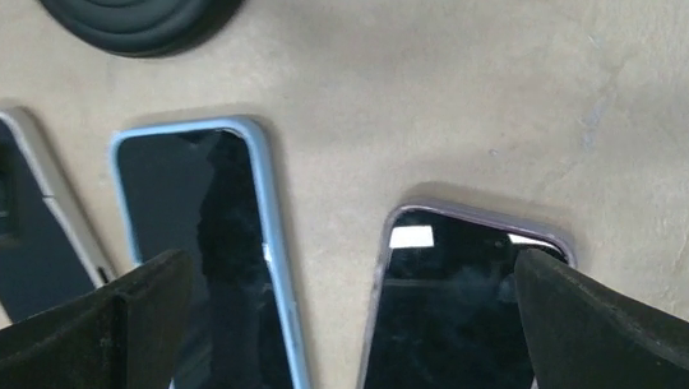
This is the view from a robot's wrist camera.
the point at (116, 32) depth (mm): 230
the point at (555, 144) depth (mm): 205
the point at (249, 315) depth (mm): 253
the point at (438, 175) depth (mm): 221
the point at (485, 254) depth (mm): 217
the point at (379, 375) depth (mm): 245
